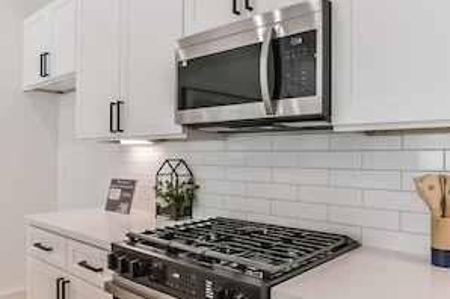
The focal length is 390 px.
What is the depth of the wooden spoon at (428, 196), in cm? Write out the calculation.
Edges: (426, 174), (436, 217)
Real size parallel to the image plane ≈ 15.7 cm
Size in the image = sqrt((436 - 426)^2 + (217 - 174)^2) = 44 px
Depth = focal length * real size / size in the image = 390 * 15.7 / 44 = 139.2 cm
